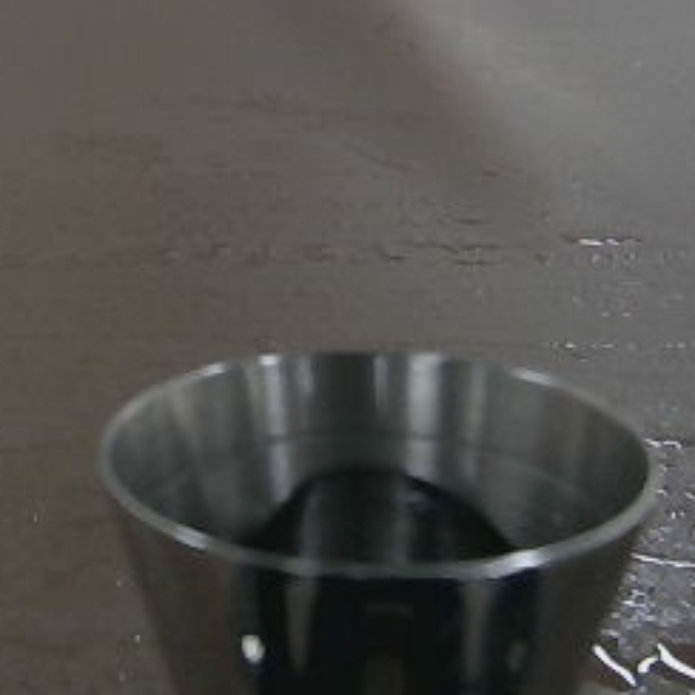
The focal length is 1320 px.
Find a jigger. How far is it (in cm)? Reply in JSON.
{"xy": [383, 542], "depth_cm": 17.4}
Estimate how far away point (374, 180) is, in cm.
41.0
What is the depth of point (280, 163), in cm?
41.9
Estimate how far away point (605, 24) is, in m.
0.53
